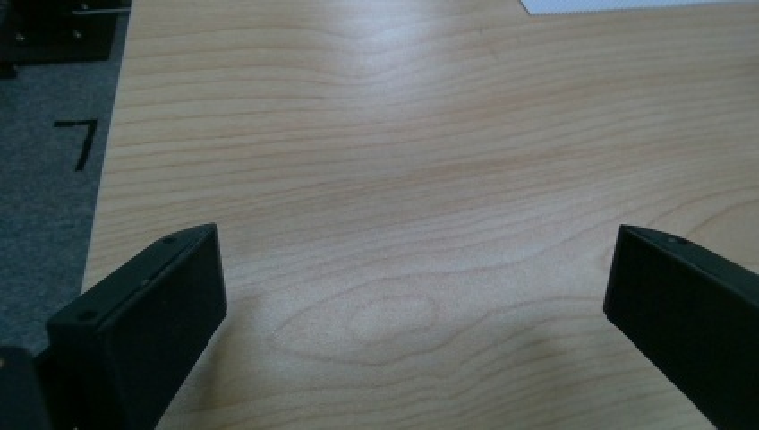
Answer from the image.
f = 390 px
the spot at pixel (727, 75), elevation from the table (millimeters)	0
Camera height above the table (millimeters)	103
